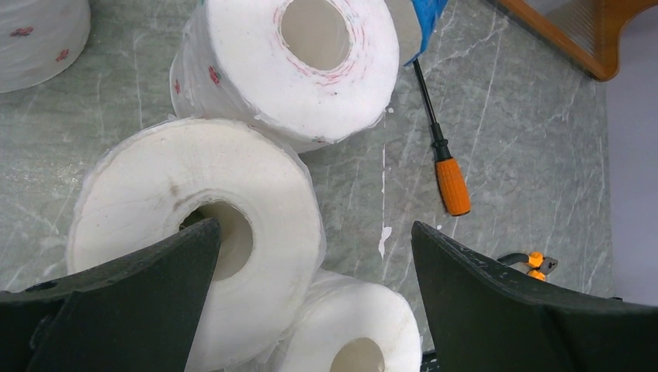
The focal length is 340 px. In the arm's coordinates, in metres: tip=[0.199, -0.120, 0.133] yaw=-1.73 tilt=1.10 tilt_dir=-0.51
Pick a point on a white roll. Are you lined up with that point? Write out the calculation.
White roll: at (197, 164)
Where the gripper would land, going straight down: (289, 226)
Gap right in the picture ≈ -0.045 m
Gap up in the picture ≈ 0.027 m
Picture right, in the arm's axes = (cos(yaw), sin(yaw)) = (cos(-1.73), sin(-1.73)) = (-0.159, -0.987)
Picture up, in the arm's axes = (-sin(yaw), cos(yaw)) = (0.987, -0.159)
Move = gap right * picture right + gap up * picture up = -0.045 * (-0.159, -0.987) + 0.027 * (0.987, -0.159) = (0.034, 0.040) m
New position = tip + move = (0.199, -0.120) + (0.034, 0.040) = (0.233, -0.080) m
Distance to move = sqrt(0.034^2 + 0.040^2) = 0.052 m
Lined up (within 0.02 m)? 0.052 >= 0.02, so no
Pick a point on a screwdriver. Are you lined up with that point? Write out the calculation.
Screwdriver: at (453, 189)
Where the gripper would land, going straight down: (289, 226)
Gap right in the picture ≈ 0.239 m
Gap up in the picture ≈ 0.039 m
Picture right, in the arm's axes = (cos(yaw), sin(yaw)) = (cos(-1.73), sin(-1.73)) = (-0.159, -0.987)
Picture up, in the arm's axes = (-sin(yaw), cos(yaw)) = (0.987, -0.159)
Move = gap right * picture right + gap up * picture up = 0.239 * (-0.159, -0.987) + 0.039 * (0.987, -0.159) = (0.000, -0.242) m
New position = tip + move = (0.199, -0.120) + (0.000, -0.242) = (0.199, -0.362) m
Distance to move = sqrt(0.000^2 + (-0.242)^2) = 0.242 m
Lined up (within 0.02 m)? 0.242 >= 0.02, so no
